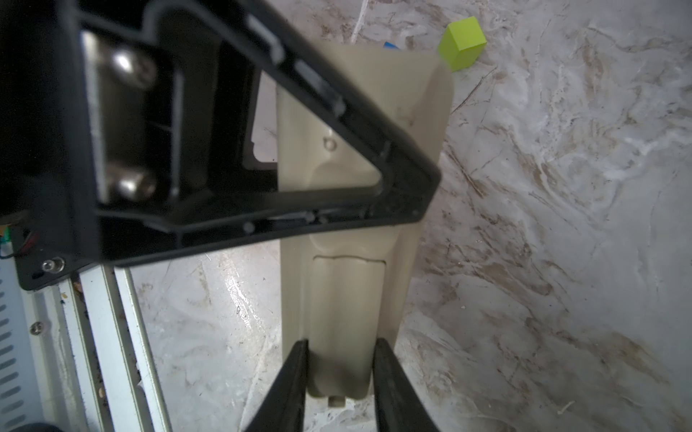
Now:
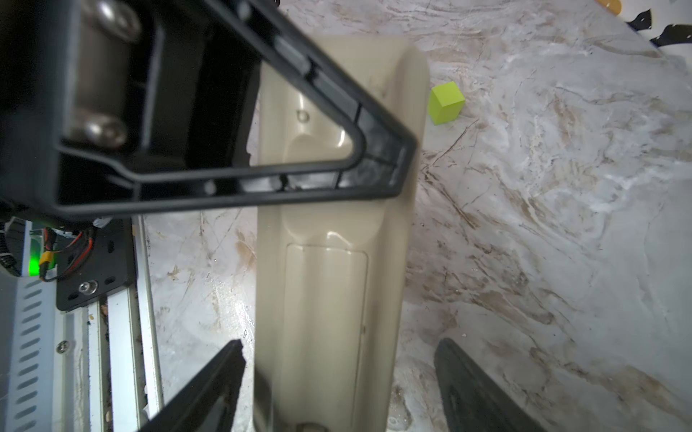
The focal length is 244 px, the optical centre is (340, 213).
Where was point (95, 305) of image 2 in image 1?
[67, 282]
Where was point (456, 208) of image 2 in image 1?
[464, 174]
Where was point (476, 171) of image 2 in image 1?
[489, 132]
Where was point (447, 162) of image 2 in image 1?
[458, 120]
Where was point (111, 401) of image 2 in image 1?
[102, 378]
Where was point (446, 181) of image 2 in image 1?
[455, 143]
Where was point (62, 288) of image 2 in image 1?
[23, 266]
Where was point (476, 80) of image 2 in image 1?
[498, 15]
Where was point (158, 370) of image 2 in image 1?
[147, 348]
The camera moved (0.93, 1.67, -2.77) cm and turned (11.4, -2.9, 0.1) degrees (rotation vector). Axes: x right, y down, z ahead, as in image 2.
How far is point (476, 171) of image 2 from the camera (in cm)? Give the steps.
In image 1: (489, 132)
Lens distortion: small
Without the rotation = (489, 132) rotated by (-11.4, 2.9, -0.1) degrees = (499, 181)
Disparity in x = 499 - 476 = 23 px
Pixels from centre = 499 - 340 = 159 px
Depth = (focal length · move right - pixels from centre · move ahead) / disparity = (244 · 0.93 - 159 · (-2.77)) / 23 = (226.92 - (-440.43)) / 23 = 667.35 / 23 = 29.0 cm
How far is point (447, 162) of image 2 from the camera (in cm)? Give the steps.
In image 1: (458, 120)
Lens distortion: small
Without the rotation = (458, 120) rotated by (-11.4, 2.9, -0.1) degrees = (467, 171)
Disparity in x = 467 - 447 = 20 px
Pixels from centre = 467 - 340 = 127 px
Depth = (focal length · move right - pixels from centre · move ahead) / disparity = (244 · 0.93 - 127 · (-2.77)) / 20 = (226.92 - (-351.79)) / 20 = 578.71 / 20 = 28.9 cm
